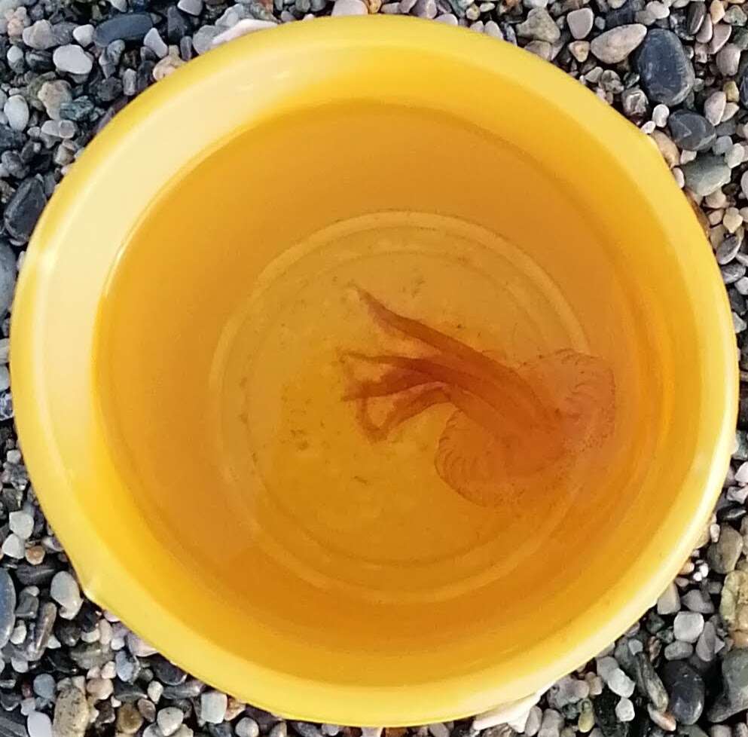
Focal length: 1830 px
What's the depth to the submerged jellyfish seen at (x=486, y=407)? Answer in centimeters. Tell me briefly.
Answer: Depth: 60.2 cm.
The gray pebble seen at (x=618, y=43) is how far from the camera? Answer in centimeters. Answer in a sentence.
Answer: It's roughly 61.8 cm from the lens.
